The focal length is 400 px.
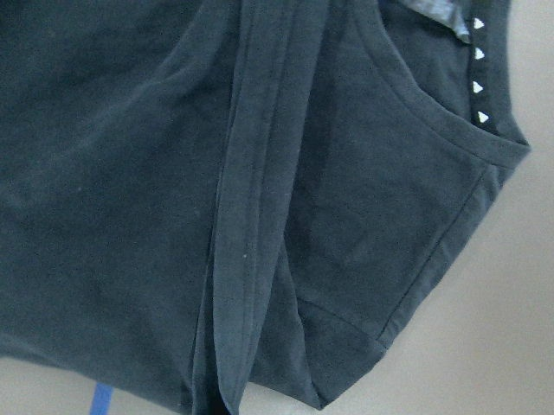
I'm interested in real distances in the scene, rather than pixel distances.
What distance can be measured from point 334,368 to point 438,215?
0.352 feet

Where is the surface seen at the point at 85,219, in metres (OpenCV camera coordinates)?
(-0.102, 0.007, 0.212)

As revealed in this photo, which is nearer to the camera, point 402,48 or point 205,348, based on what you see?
point 205,348

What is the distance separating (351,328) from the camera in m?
0.233

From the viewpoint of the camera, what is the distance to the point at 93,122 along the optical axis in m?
0.216

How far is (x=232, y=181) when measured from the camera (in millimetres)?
216

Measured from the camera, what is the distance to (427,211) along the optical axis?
0.755ft

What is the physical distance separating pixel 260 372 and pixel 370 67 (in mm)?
186

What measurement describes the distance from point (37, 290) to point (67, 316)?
0.78 inches

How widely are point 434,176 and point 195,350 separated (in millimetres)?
166

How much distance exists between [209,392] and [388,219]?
5.41 inches

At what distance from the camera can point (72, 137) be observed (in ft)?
0.702

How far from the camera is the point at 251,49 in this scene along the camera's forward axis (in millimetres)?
215

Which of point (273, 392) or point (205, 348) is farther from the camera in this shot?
point (273, 392)

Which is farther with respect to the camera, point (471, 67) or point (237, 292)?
point (471, 67)

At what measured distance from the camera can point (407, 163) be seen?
9.08 inches

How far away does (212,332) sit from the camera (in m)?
0.212

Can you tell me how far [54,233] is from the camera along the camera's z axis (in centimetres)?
21.0

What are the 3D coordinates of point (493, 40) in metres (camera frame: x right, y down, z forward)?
(0.130, -0.100, 0.240)

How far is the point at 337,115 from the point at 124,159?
0.121m

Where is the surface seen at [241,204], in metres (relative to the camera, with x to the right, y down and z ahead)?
(-0.019, -0.001, 0.216)
